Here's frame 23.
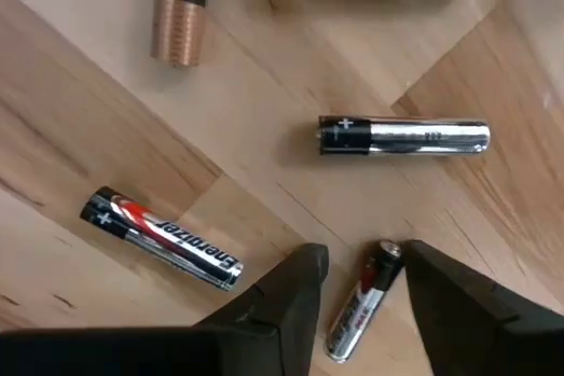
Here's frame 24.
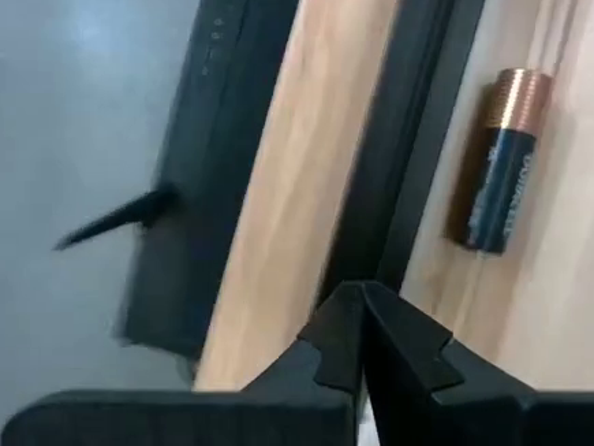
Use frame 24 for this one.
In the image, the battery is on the right.
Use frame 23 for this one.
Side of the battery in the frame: left.
